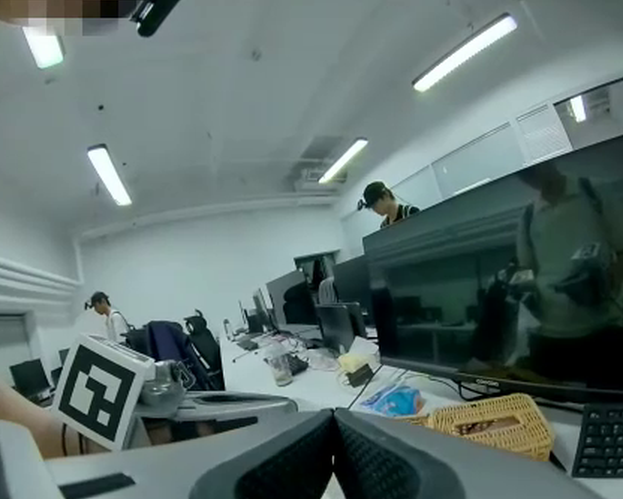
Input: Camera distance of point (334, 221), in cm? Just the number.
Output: 496
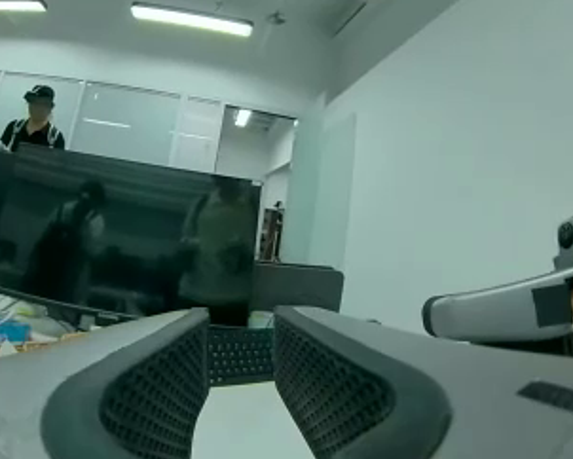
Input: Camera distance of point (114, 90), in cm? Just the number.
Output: 260
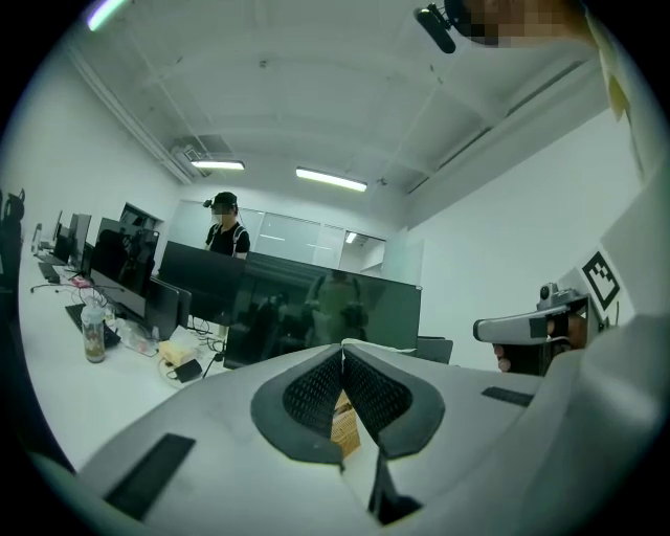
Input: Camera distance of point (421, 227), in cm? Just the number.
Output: 250
